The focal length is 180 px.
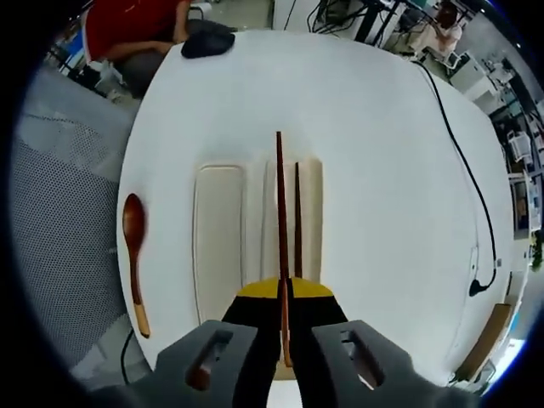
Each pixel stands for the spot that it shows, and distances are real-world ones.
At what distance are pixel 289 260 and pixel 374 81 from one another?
0.300 metres

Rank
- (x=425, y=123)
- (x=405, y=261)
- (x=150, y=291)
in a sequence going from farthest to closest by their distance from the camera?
(x=425, y=123)
(x=405, y=261)
(x=150, y=291)

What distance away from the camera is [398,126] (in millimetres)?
208

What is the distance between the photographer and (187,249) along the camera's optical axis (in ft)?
0.532

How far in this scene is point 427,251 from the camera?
0.580 feet

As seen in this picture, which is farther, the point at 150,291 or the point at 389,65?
the point at 389,65

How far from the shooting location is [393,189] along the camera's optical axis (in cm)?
18.8

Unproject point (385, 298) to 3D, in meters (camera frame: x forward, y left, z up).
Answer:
(0.163, -0.124, -0.119)

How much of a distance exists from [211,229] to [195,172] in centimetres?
6.5

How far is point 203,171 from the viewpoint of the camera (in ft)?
0.583

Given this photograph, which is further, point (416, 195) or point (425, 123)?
point (425, 123)

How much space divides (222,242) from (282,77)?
0.729 feet

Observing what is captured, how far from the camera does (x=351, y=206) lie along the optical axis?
181mm

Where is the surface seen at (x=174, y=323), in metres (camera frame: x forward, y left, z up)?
(0.143, 0.123, -0.145)

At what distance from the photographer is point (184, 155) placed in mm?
180

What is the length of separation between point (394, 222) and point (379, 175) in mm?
59

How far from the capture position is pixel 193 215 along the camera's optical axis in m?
0.169

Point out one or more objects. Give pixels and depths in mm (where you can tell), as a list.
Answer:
- dark chopstick (280, 221)
- white table (374, 170): 190 mm
- wooden spoon (132, 255): 148 mm
- cutlery case (223, 246): 165 mm
